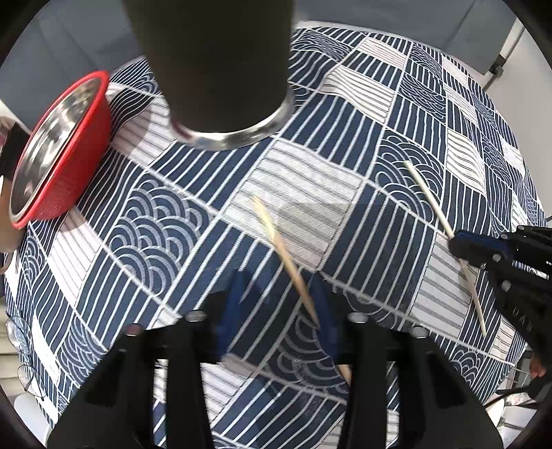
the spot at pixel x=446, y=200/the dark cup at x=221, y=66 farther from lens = spot at pixel x=446, y=200
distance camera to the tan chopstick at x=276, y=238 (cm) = 13.5
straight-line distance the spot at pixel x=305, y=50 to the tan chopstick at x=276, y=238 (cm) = 23.5
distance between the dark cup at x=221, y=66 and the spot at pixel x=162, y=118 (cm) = 10.9
